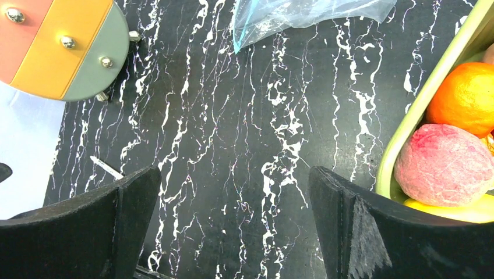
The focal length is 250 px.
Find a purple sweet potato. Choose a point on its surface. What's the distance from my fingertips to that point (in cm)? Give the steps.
Where the fingertips would meet: pixel (233, 171), depth ≈ 14.9 cm
Purple sweet potato: pixel (445, 162), depth ≈ 20.1 cm
Forward = object depth − fingertip depth = 20.1 − 14.9 = 5.2 cm
Right of the fingertips ≈ 16.8 cm
Down from the fingertips ≈ -0.1 cm
Distance = √(forward² + right² + down²) = √(5.2² + 16.8² + (-0.1)²) = 17.6 cm
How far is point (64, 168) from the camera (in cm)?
60.3
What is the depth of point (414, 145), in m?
0.22
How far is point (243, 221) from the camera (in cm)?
39.3
